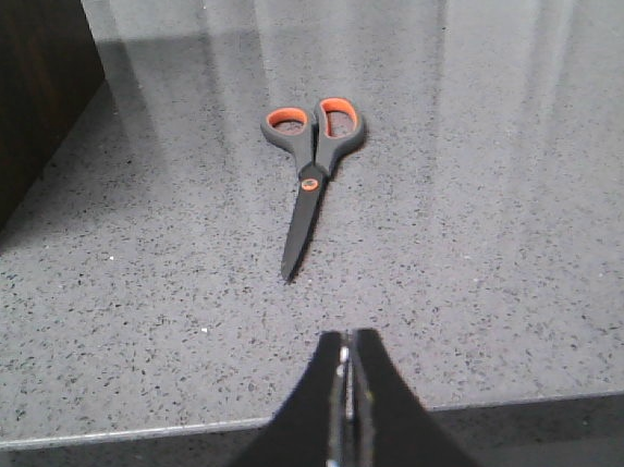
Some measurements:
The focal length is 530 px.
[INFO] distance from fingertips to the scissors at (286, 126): 32.5 centimeters.
